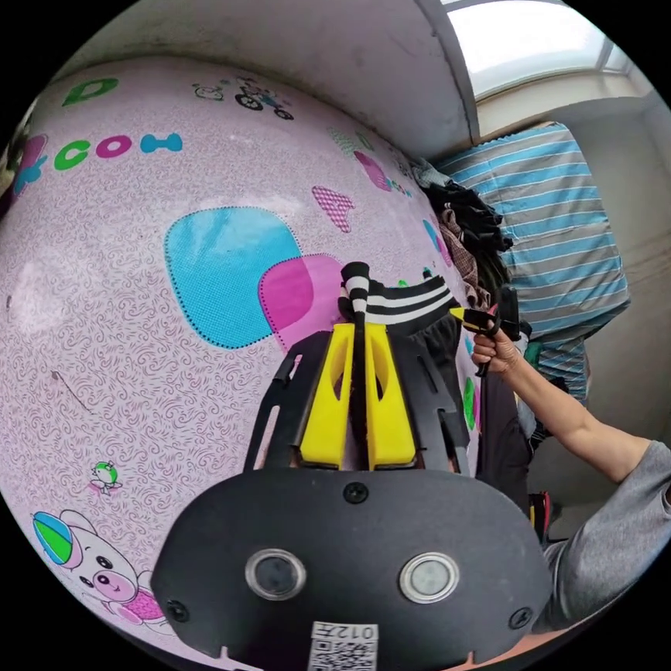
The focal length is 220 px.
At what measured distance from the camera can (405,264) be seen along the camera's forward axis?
1.513 ft

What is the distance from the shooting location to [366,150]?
53.0cm

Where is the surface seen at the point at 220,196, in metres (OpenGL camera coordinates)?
(-0.127, 0.148, -0.189)

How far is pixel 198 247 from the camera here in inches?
6.56

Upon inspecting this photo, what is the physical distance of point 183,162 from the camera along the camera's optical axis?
0.158 meters

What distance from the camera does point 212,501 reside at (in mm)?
44

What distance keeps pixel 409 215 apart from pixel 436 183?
58.2 cm

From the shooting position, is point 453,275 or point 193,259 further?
point 453,275

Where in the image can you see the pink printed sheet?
(130, 322)

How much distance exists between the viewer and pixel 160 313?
137 millimetres

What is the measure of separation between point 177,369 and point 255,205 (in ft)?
0.641

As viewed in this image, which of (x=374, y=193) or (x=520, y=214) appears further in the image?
(x=520, y=214)

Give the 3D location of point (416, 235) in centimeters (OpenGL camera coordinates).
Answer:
(24.0, 29.8, -57.8)

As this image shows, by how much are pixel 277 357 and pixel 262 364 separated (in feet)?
0.055

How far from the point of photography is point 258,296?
201 millimetres

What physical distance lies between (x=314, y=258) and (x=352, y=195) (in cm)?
22.1

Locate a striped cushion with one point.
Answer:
[546,236]

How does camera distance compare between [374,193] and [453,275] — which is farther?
[453,275]

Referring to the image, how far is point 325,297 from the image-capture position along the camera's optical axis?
261mm
